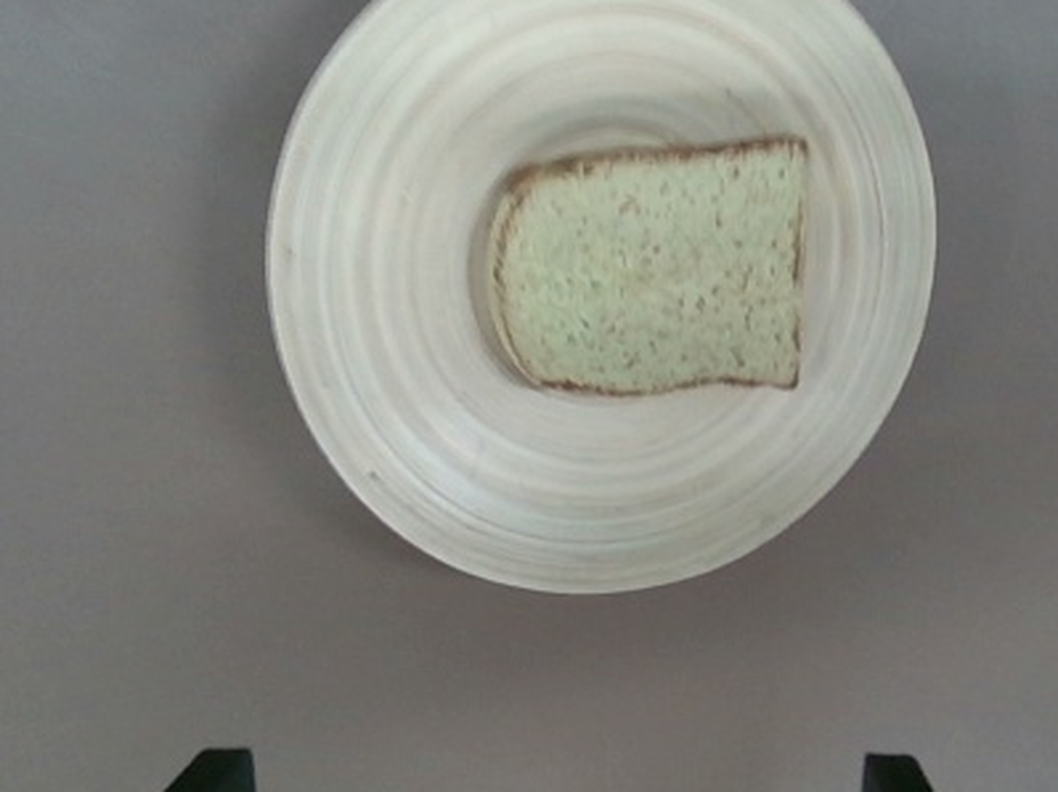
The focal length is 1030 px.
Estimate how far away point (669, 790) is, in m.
0.60
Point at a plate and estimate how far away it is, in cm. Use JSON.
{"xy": [571, 30], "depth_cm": 42.8}
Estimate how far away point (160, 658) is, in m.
0.48
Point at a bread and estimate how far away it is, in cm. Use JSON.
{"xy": [643, 263], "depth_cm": 46.2}
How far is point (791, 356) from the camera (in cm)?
49.0
